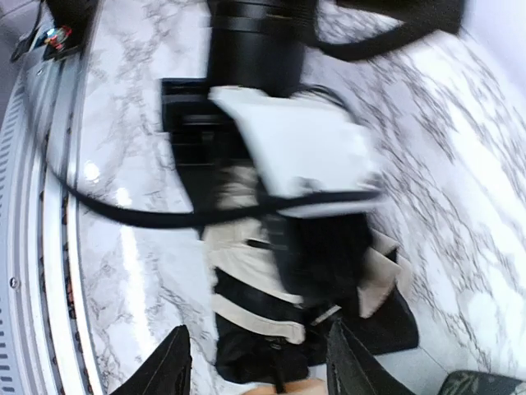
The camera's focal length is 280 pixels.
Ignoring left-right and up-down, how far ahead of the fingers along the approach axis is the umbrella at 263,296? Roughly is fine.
Roughly 5 cm

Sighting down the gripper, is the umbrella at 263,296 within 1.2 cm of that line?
No

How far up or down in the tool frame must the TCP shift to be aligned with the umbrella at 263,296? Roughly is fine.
Down: 3 cm

